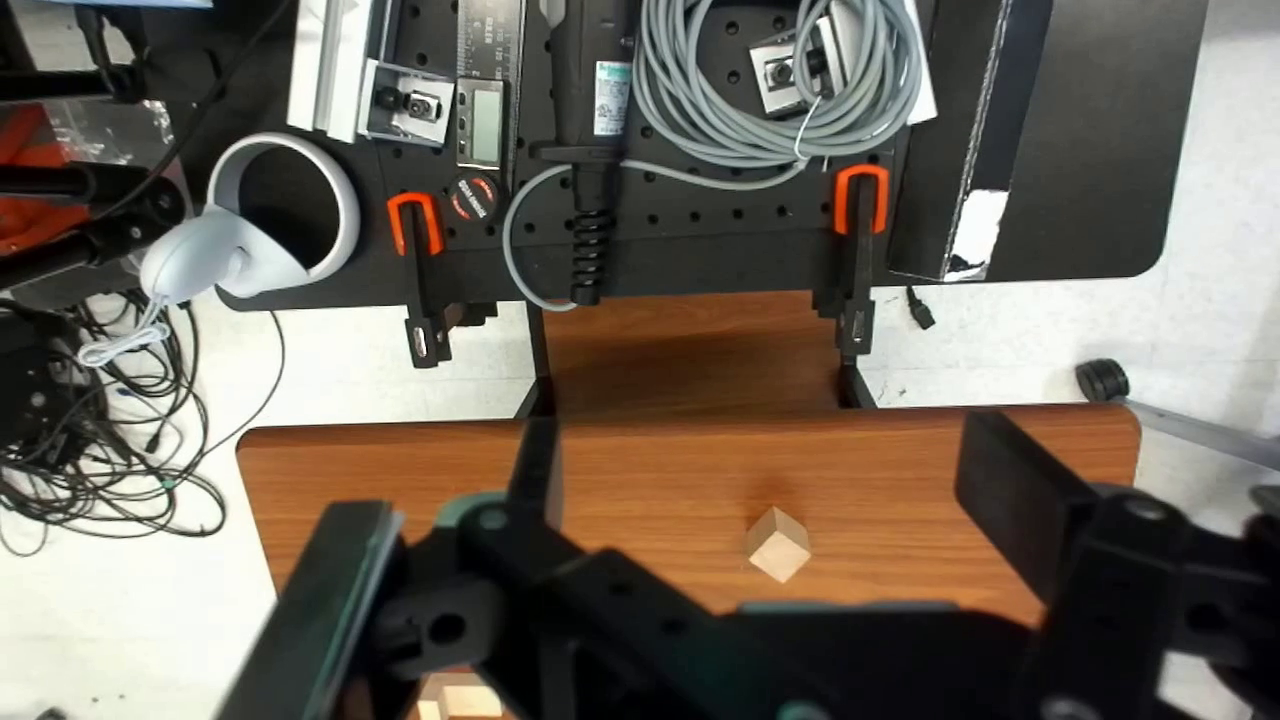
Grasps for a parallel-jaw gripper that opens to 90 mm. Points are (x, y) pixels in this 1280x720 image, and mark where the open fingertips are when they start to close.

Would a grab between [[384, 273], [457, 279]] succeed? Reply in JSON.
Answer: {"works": true}

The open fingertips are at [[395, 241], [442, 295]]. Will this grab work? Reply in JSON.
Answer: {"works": false, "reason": "slips"}

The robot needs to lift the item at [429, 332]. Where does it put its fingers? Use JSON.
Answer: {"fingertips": [[394, 282], [444, 282]]}

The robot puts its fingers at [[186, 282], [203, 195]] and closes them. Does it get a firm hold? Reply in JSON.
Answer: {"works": false, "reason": "finger_hits_object"}

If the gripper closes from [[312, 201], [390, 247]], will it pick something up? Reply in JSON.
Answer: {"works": true}

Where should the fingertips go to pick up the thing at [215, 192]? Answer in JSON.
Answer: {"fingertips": [[173, 313], [199, 208]]}

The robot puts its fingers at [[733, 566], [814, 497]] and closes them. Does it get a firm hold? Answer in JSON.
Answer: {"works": true}

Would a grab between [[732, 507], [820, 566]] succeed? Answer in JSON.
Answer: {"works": true}

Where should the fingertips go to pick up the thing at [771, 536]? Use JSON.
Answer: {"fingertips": [[726, 519], [828, 550]]}

